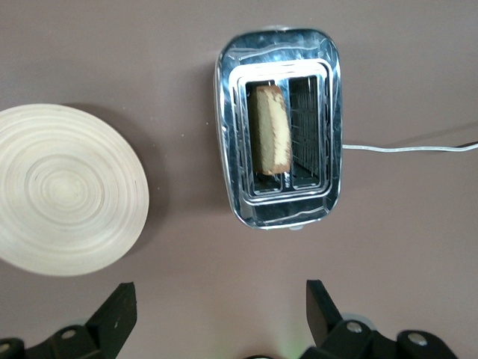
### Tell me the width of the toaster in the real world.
15.7 centimetres

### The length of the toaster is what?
24.6 centimetres

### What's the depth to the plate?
49.7 centimetres

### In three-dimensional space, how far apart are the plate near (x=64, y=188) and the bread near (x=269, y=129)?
38.6 centimetres

